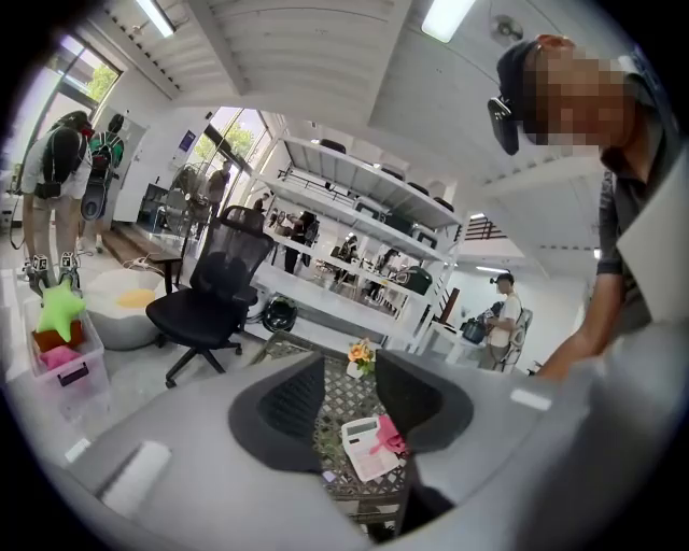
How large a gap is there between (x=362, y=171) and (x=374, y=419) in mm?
1625

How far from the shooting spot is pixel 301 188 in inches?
46.15

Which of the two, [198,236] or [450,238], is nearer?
[450,238]

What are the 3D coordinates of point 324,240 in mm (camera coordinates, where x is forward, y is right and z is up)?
(7582, -1098, 1594)

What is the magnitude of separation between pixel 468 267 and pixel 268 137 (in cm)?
946.7

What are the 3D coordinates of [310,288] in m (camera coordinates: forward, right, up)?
(1.673, -0.390, -0.161)

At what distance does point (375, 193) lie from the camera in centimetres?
163.7

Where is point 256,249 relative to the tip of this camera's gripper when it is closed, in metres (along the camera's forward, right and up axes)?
(0.961, -0.664, 0.232)

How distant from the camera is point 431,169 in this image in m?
1.818

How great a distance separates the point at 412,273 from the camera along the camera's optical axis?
56.58 inches

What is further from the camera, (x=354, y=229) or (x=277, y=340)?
(x=354, y=229)

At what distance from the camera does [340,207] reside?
1.226 metres

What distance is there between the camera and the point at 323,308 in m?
1.323

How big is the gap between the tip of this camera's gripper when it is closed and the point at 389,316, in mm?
1962

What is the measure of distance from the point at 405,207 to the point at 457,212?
84.0cm

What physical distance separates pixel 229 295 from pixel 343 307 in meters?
1.004

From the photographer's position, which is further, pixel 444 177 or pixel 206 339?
pixel 444 177

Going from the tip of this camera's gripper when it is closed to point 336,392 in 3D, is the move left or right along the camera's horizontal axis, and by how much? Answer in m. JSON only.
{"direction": "left", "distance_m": 0.046}

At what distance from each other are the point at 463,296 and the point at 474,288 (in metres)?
0.476

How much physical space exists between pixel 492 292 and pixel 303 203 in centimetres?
574.1

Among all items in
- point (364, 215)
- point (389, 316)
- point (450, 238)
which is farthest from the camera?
point (389, 316)

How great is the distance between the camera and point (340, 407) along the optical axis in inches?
16.52

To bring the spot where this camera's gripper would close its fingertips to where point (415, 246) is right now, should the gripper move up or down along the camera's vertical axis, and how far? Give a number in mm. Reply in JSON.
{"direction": "up", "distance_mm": 292}

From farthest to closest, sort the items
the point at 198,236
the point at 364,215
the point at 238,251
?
the point at 198,236 → the point at 364,215 → the point at 238,251

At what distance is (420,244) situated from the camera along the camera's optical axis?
4.407ft

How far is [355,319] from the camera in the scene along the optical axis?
1398 millimetres

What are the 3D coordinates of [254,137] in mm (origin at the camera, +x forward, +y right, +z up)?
(4453, -3471, 5116)
